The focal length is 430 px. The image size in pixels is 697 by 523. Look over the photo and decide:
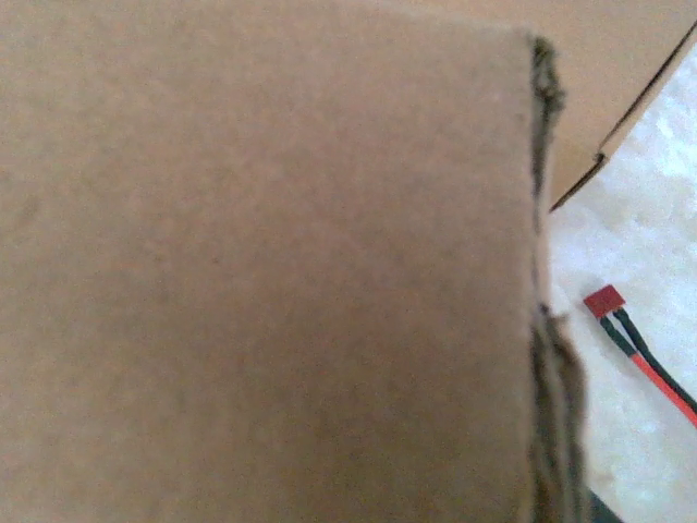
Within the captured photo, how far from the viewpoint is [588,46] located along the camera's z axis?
18.9 centimetres

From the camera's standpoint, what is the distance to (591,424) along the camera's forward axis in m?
0.176

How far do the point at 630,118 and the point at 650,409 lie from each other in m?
0.123

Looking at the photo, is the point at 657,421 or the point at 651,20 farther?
the point at 651,20

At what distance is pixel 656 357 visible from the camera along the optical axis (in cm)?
19.0

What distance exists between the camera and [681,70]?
0.266 m

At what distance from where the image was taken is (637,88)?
18.2 centimetres

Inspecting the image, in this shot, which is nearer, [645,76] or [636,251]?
[645,76]

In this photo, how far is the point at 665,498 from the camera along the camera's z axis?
16.8 centimetres

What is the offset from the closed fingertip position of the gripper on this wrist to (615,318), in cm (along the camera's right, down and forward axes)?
(11.9, -1.2, 9.8)

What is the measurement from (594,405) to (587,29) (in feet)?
0.548

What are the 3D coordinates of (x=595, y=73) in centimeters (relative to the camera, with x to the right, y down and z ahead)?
(10.6, -8.3, 18.3)

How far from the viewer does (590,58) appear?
0.611ft

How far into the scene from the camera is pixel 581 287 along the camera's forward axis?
0.200 m

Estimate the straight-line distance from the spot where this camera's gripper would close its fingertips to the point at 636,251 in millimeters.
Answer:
190

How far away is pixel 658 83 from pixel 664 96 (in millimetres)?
95

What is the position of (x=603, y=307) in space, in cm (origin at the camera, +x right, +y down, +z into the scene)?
(11.3, 1.8, 18.8)

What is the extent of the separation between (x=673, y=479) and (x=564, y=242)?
0.353ft

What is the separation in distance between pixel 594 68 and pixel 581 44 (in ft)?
0.046

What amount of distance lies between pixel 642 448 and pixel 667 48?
0.580 ft

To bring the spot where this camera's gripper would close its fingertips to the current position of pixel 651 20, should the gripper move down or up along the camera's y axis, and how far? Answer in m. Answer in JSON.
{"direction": "up", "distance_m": 0.151}

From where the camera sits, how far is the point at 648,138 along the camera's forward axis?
0.241 metres

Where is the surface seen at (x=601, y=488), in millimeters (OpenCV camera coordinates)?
(100, 88, 167)
